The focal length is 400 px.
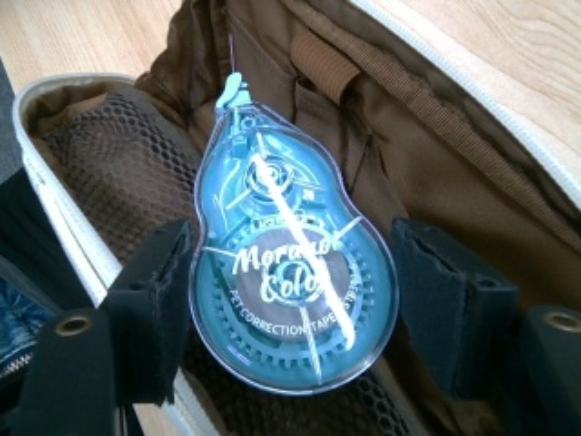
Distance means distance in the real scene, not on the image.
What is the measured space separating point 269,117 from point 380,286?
0.047 m

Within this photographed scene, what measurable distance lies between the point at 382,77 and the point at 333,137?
46mm

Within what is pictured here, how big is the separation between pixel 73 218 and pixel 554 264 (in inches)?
5.16

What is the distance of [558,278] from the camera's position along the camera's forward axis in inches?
4.15

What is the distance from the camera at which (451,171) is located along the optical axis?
0.121 m

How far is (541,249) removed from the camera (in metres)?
0.106

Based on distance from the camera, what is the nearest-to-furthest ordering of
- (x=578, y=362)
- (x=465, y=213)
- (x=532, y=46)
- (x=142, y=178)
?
1. (x=578, y=362)
2. (x=465, y=213)
3. (x=142, y=178)
4. (x=532, y=46)

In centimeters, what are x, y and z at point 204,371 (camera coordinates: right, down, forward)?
(-2.3, 4.1, 10.4)

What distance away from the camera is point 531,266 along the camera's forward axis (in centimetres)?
11.1

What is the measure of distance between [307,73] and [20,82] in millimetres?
221

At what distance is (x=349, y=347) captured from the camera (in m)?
0.081

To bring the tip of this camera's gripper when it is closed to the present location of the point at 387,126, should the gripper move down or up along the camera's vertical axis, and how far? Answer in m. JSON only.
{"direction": "up", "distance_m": 0.036}

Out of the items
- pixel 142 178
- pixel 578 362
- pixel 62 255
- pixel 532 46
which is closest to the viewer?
pixel 578 362

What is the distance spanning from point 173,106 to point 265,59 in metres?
0.066

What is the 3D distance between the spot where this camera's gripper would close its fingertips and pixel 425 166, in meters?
0.052

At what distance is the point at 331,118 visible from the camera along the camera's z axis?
0.154 m

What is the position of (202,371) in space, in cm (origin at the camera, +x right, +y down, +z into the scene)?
(-2.4, 4.1, 10.4)

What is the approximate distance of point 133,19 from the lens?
0.821 feet

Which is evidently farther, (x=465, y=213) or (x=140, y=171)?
(x=140, y=171)

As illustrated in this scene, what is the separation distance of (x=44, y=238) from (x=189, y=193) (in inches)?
7.78

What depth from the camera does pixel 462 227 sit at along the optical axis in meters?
0.126

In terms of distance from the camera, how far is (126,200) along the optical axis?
14.1 centimetres

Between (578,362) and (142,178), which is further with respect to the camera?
(142,178)

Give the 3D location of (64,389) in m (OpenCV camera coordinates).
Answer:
(-0.029, 0.022, 0.049)

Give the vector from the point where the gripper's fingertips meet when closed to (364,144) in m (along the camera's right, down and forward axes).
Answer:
(0.028, -0.034, 0.037)

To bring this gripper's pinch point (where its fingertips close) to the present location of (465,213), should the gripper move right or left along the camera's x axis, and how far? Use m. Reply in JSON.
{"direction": "right", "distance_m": 0.053}

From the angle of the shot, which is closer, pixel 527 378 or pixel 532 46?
pixel 527 378
